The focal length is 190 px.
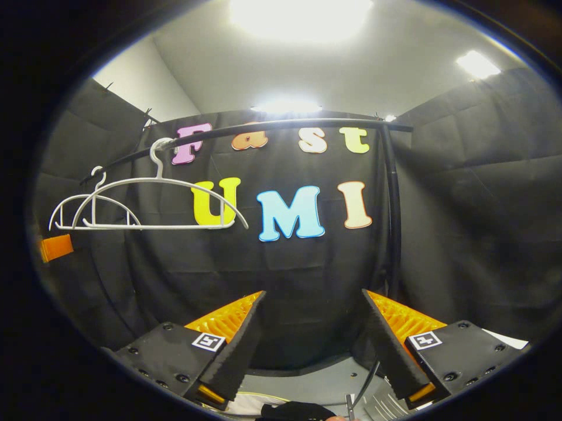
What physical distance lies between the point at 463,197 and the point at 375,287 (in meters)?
0.697

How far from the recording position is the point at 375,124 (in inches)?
9.58

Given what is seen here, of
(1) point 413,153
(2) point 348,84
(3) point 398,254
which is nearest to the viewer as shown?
(3) point 398,254

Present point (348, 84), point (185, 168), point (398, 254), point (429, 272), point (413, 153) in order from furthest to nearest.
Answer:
point (348, 84), point (185, 168), point (413, 153), point (429, 272), point (398, 254)

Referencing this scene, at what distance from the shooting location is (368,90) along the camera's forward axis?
1.991 metres

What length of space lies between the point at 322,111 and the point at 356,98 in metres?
1.732

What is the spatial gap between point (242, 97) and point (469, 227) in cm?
312.7

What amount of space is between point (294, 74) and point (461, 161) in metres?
2.396

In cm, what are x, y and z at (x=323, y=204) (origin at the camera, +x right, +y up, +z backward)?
(21.9, 3.7, -95.5)

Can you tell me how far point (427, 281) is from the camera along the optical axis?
1.874 feet

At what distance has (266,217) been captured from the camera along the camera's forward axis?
3.120 feet

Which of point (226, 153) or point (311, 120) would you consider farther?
point (226, 153)

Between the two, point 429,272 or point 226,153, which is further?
point 226,153

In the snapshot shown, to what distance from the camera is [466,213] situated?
0.464 m

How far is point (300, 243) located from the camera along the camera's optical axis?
908 millimetres

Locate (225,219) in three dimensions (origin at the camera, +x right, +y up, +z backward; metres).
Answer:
(-0.296, -0.052, -0.957)

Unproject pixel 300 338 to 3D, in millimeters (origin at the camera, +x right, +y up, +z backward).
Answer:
(66, -764, -774)

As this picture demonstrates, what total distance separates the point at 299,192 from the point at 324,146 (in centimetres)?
38.2

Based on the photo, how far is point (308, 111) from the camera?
117.0cm

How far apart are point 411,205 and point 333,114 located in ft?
3.043

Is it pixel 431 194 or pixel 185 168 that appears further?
pixel 185 168

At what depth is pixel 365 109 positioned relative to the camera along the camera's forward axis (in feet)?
7.932

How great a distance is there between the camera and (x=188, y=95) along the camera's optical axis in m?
2.124
